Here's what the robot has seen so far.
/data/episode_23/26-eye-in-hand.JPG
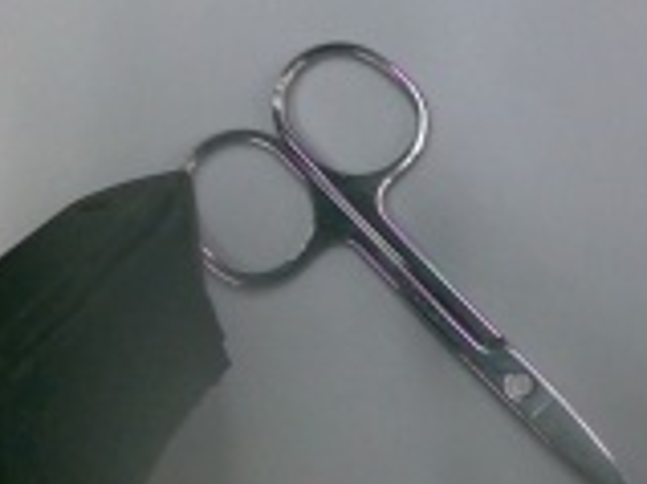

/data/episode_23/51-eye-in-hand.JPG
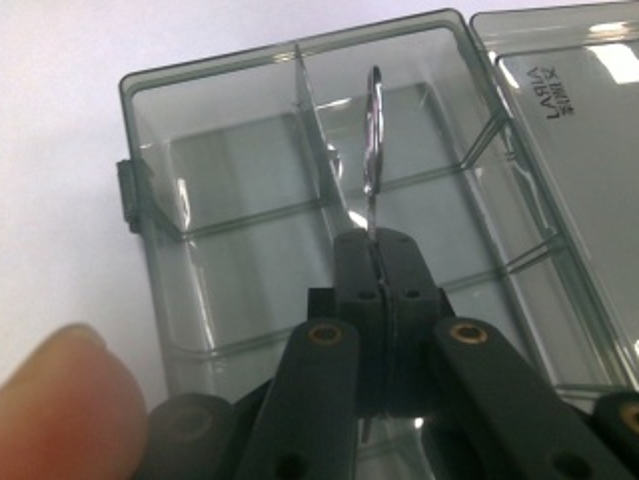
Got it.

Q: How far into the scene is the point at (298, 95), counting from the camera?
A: ~183 millimetres.
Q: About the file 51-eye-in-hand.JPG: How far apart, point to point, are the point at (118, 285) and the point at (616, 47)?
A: ~247 millimetres.
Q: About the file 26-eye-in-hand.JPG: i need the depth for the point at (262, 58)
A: ~148 millimetres.
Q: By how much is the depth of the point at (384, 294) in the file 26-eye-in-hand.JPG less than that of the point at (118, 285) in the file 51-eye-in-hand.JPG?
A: 36 millimetres.
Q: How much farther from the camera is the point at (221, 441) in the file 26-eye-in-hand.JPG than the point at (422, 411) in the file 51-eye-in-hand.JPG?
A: 60 millimetres.
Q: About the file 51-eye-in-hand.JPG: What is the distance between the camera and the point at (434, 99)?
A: ~196 millimetres.
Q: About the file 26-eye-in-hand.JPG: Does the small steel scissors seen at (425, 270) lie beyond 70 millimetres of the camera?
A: Yes.
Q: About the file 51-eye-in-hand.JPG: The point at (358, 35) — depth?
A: ~164 millimetres.
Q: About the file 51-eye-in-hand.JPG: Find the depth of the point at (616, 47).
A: ~200 millimetres.
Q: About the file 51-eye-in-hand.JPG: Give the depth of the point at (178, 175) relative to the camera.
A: ~187 millimetres.
